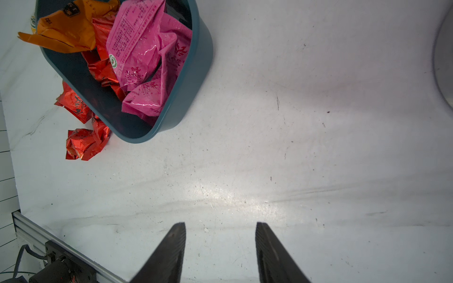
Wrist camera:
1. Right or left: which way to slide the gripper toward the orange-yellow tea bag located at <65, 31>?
Going by the photo, left.
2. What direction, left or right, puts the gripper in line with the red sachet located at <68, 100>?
I'd say left.
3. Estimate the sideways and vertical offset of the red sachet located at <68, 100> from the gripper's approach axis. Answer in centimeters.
Aligning the claw with the red sachet located at <68, 100> in the gripper's frame takes 25.1 cm to the left and 2.9 cm up.
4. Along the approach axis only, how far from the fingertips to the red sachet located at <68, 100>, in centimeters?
Something like 19.2 cm.
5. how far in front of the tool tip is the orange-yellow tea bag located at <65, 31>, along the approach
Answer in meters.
0.154 m in the pointing direction.
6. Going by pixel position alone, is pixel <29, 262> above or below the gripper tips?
In the shot, pixel <29, 262> is below the gripper tips.
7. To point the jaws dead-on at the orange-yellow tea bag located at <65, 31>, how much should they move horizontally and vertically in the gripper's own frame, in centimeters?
Go 18.4 cm to the left and 11.3 cm up.
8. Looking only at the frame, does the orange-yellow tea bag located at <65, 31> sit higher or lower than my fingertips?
In the frame, the orange-yellow tea bag located at <65, 31> appears higher than the fingertips.
